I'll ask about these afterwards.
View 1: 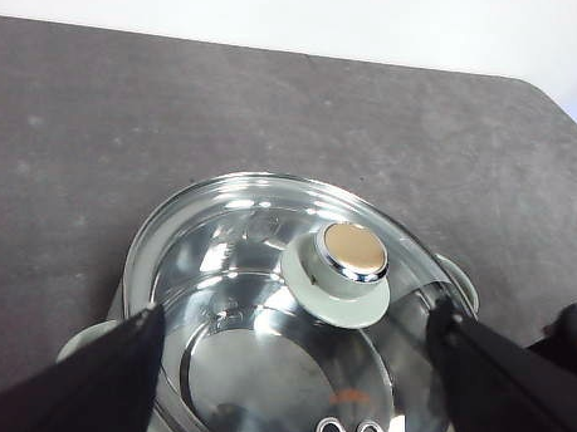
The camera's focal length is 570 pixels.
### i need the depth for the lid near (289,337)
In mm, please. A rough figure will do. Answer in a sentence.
The lid near (289,337) lies at roughly 461 mm from the camera.

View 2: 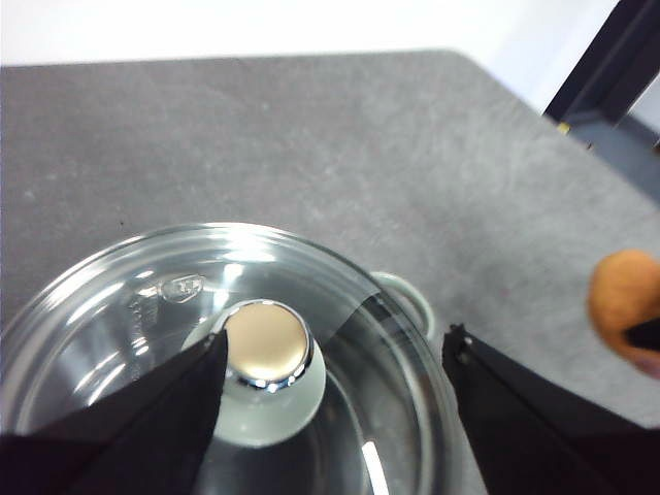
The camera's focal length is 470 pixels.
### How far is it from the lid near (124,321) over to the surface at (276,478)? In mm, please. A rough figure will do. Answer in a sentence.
The actual distance between the lid near (124,321) and the surface at (276,478) is close to 139 mm.

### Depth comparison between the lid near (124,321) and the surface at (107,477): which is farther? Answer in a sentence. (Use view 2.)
Of the lid near (124,321) and the surface at (107,477), the camera is farther from the lid near (124,321).

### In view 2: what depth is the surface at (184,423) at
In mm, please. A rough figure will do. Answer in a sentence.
The camera is separated from the surface at (184,423) by 100 mm.

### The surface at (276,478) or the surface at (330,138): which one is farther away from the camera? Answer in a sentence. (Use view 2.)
In terms of distance to the camera, between the surface at (276,478) and the surface at (330,138) the larger belongs to the surface at (330,138).

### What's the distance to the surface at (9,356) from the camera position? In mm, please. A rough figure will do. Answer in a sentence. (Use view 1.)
The depth at the surface at (9,356) is 410 mm.

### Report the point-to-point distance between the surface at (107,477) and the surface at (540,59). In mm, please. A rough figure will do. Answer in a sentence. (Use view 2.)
distance from the surface at (107,477) to the surface at (540,59) is roughly 1484 mm

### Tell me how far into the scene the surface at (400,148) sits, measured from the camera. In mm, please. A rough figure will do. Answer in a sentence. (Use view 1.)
Looking through the camera, the surface at (400,148) is about 802 mm away.

